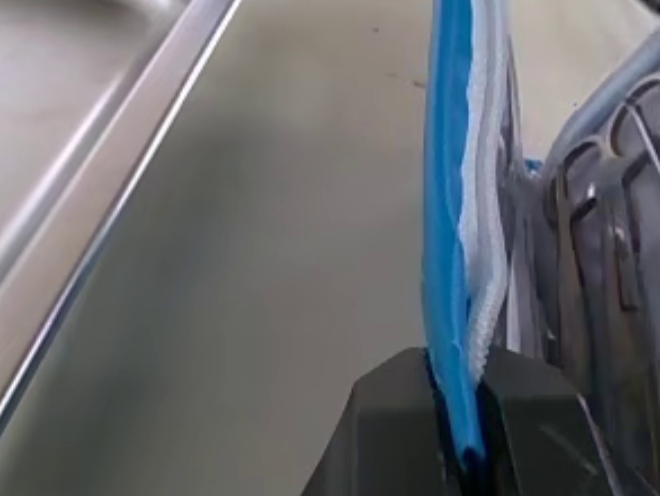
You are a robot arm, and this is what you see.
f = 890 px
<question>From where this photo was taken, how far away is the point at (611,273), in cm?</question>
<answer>About 17.6 centimeters.</answer>
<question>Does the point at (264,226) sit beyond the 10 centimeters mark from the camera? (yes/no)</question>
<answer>Yes.</answer>
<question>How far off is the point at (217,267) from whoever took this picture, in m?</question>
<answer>About 0.206 meters.</answer>
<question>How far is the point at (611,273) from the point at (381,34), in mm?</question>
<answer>About 156 millimeters.</answer>
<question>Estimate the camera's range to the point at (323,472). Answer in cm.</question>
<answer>About 7.1 centimeters.</answer>
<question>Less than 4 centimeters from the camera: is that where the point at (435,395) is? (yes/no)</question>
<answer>No.</answer>
